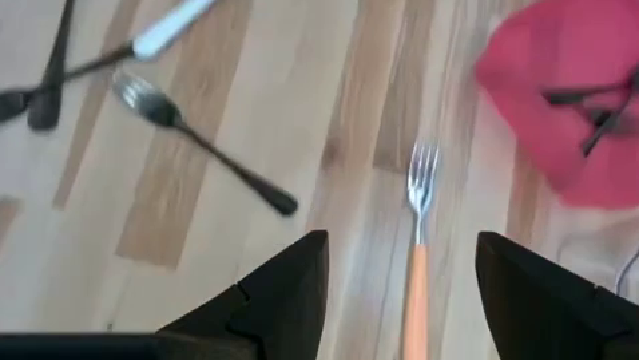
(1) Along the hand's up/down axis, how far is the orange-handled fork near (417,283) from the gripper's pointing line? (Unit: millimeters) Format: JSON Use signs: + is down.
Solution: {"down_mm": 151}
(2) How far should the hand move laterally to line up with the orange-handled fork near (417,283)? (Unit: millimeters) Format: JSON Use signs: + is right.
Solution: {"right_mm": 33}
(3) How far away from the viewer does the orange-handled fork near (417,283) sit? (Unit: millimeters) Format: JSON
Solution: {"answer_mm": 355}
